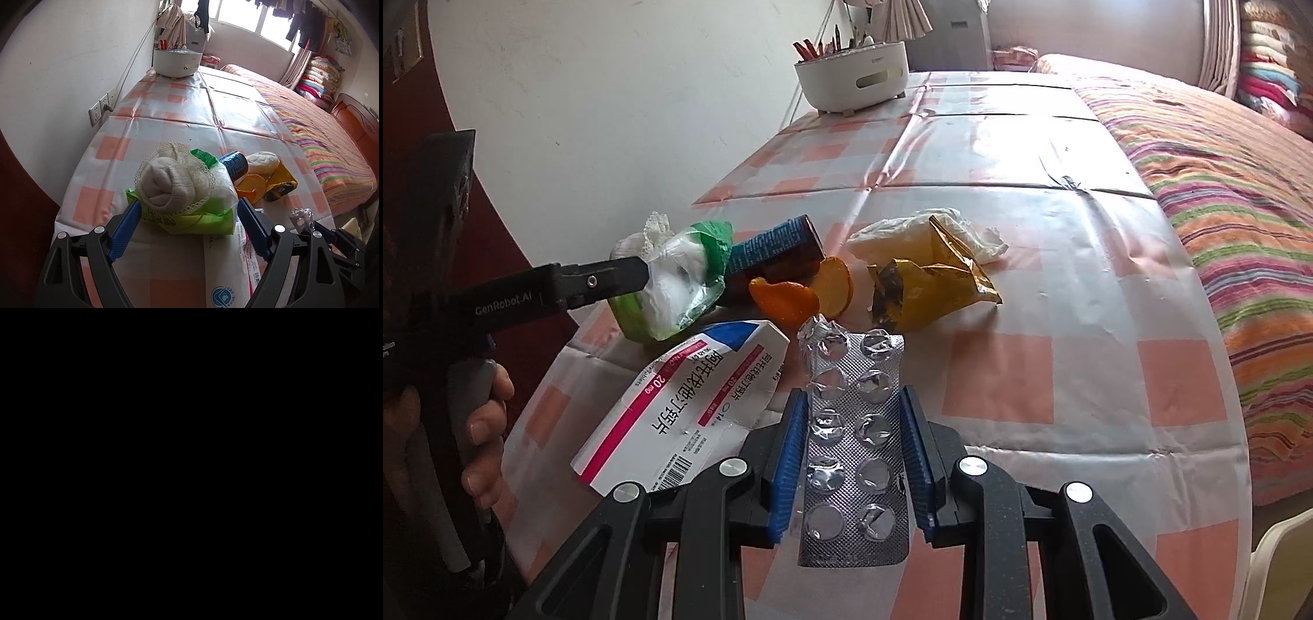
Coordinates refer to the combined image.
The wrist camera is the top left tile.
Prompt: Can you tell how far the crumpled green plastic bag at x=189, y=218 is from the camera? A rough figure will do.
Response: 12 cm

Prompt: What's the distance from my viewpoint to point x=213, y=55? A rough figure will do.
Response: 199 cm

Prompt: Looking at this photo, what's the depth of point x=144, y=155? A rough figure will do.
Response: 24 cm

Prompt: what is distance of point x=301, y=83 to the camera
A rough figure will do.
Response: 181 cm

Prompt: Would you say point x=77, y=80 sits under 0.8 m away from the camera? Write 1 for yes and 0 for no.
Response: 1

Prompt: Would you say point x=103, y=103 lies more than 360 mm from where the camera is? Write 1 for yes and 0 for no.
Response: 1

